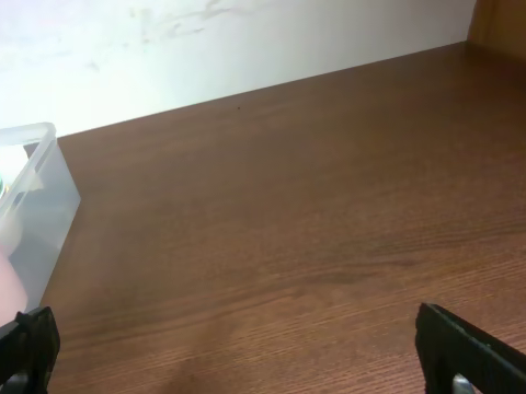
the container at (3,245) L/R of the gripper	Left.
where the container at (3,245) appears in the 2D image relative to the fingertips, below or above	Above.
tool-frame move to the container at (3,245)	Left 17.3 cm, down 7.7 cm, forward 15.8 cm.
